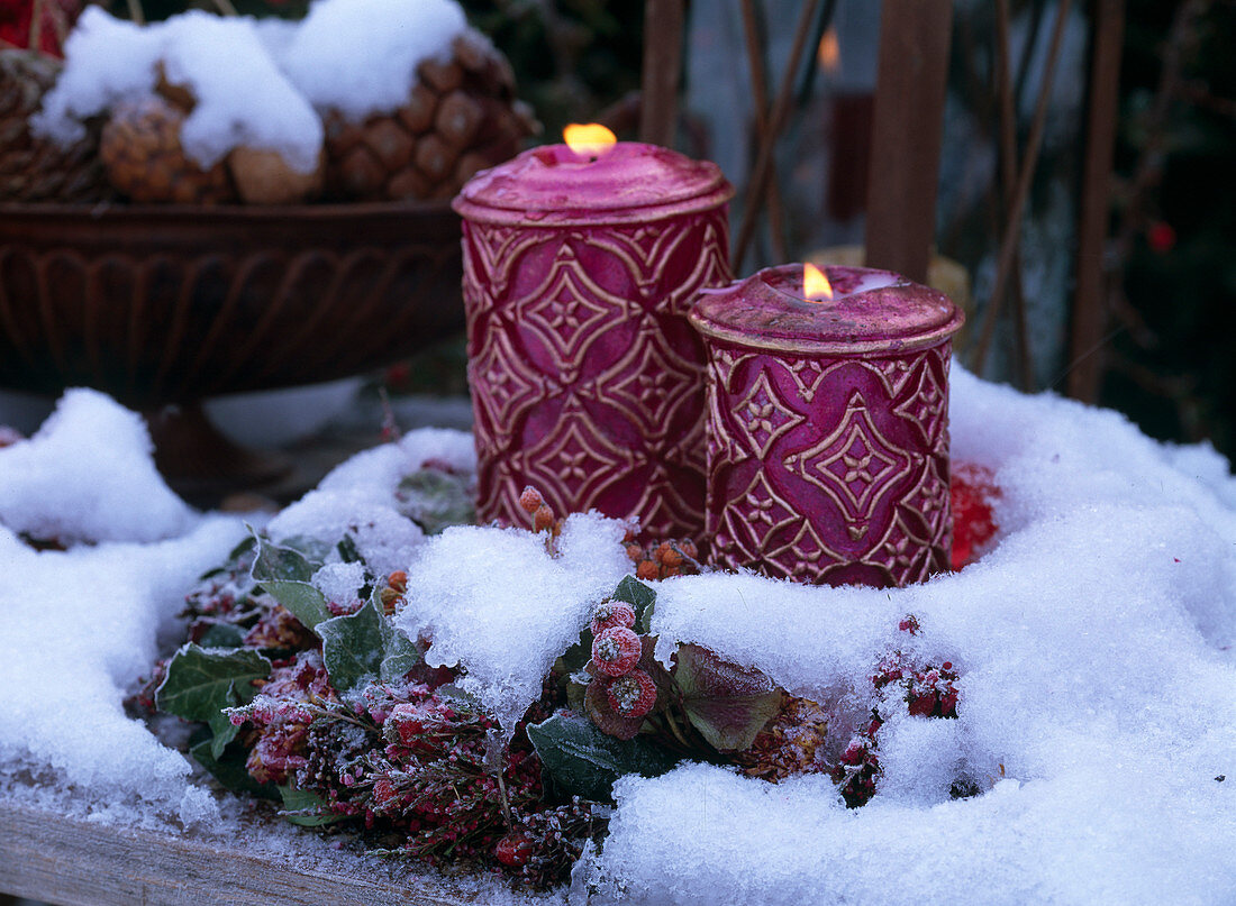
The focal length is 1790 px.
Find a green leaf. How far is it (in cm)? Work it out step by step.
Pixel: (593, 757)
Edge pixels: (533, 744), (672, 767)
Span in pixels = sqrt((672 - 533)^2 + (767 - 744)^2) = 141 px
Physical span ≈ 3.3 cm
Distance = focal length * physical span / span in pixels = 1790 * 3.3 / 141 = 41.9 cm
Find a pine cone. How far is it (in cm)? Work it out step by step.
Pixel: (432, 131)
Edge pixels: (328, 190), (514, 84)
Span in pixels = sqrt((514 - 328)^2 + (190 - 84)^2) = 214 px
Physical span ≈ 7.2 cm
Distance = focal length * physical span / span in pixels = 1790 * 7.2 / 214 = 60.2 cm
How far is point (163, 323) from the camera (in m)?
0.587
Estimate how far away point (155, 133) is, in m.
0.569
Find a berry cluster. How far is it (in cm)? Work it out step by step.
Pixel: (889, 691)
Edge pixels: (842, 796), (918, 625)
Span in pixels = sqrt((918 - 842)^2 + (796 - 625)^2) = 187 px
Physical span ≈ 4.3 cm
Distance = focal length * physical span / span in pixels = 1790 * 4.3 / 187 = 41.2 cm
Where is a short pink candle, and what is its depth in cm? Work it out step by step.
Pixel: (592, 331)
Edge pixels: (589, 509), (592, 153)
Span in pixels = sqrt((592 - 589)^2 + (509 - 153)^2) = 356 px
Physical span ≈ 9.7 cm
Distance = focal length * physical span / span in pixels = 1790 * 9.7 / 356 = 48.8 cm
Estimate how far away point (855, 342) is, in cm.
43.0
